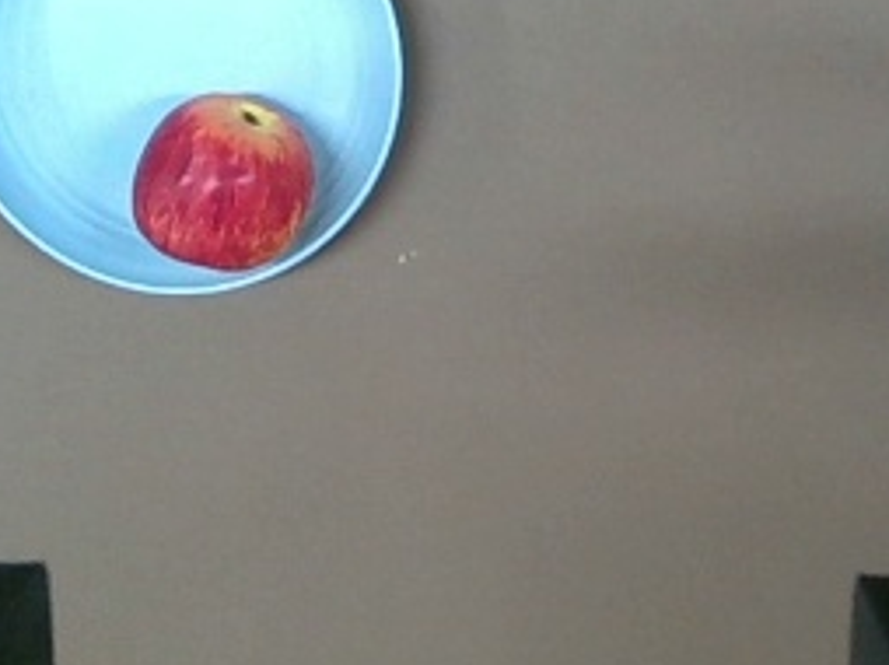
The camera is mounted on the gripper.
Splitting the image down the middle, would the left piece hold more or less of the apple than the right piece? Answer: more
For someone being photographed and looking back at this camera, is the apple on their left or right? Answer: right
